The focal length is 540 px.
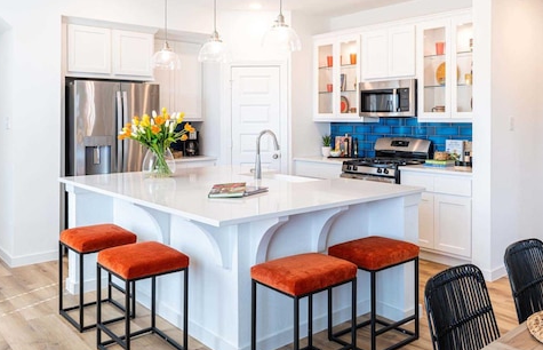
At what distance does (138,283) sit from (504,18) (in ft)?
11.5

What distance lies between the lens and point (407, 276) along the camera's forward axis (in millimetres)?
3400

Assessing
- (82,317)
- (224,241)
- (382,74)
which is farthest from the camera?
(382,74)

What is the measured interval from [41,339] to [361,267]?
195cm

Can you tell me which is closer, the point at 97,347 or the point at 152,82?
the point at 97,347

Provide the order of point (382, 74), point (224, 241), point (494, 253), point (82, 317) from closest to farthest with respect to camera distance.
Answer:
point (224, 241) → point (82, 317) → point (494, 253) → point (382, 74)

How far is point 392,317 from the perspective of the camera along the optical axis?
343cm

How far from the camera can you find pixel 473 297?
1756 mm

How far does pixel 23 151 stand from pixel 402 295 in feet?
11.7

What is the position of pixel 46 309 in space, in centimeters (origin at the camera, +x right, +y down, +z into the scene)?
(-155, 93, 382)

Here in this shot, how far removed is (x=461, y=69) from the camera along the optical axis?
481cm

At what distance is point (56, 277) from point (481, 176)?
11.8 ft

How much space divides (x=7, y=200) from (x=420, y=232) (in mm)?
3830

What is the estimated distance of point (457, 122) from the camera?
5.20 m

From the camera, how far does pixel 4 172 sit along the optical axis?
5.21m

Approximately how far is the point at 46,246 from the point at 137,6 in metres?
2.51

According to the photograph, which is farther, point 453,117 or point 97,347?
point 453,117

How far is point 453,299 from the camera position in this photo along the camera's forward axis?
65.9 inches

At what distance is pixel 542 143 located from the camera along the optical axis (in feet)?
15.9

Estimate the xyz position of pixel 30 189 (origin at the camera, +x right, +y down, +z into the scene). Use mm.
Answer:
(-2182, 130, 5045)

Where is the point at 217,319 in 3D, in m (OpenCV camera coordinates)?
(-0.30, 0.81, 3.04)

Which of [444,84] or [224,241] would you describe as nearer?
[224,241]

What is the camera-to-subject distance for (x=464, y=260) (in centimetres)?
461
